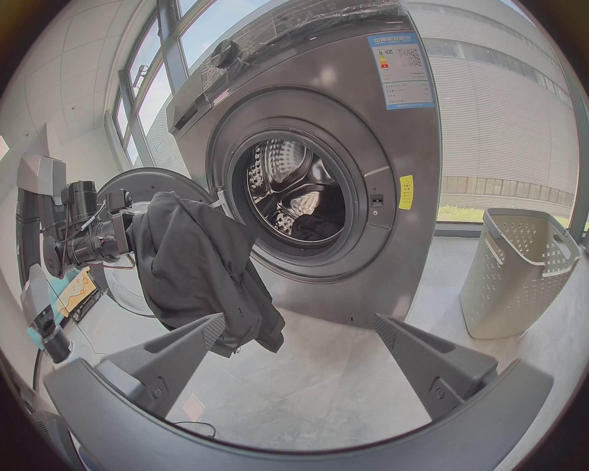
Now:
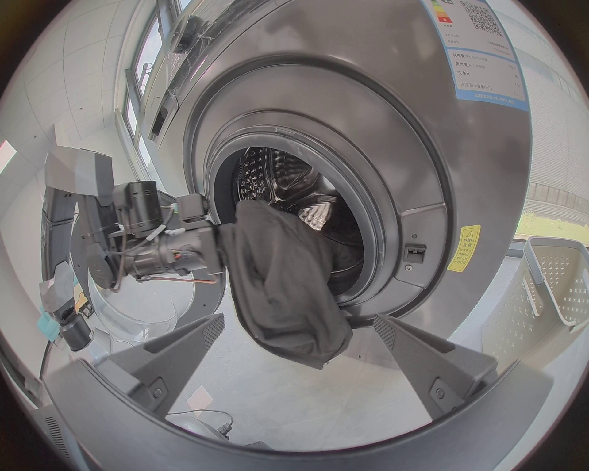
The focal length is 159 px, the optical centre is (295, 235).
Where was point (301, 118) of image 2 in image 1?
[303, 121]
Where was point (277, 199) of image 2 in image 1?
[272, 191]
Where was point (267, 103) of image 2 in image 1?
[282, 111]
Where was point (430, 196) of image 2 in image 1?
[378, 161]
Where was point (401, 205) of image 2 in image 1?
[363, 169]
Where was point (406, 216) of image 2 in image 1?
[367, 176]
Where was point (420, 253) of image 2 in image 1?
[380, 200]
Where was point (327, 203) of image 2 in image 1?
[316, 192]
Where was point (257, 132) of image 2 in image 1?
[274, 128]
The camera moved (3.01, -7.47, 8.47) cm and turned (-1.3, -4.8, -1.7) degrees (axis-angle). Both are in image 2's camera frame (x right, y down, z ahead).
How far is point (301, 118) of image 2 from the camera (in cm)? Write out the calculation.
Match in image 1: (303, 121)
Lens distortion: too large to triangulate
Estimated depth ≈ 12.2 cm
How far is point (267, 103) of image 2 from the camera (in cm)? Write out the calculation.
Match in image 1: (282, 111)
Lens distortion: too large to triangulate
Estimated depth ≈ 12.5 cm
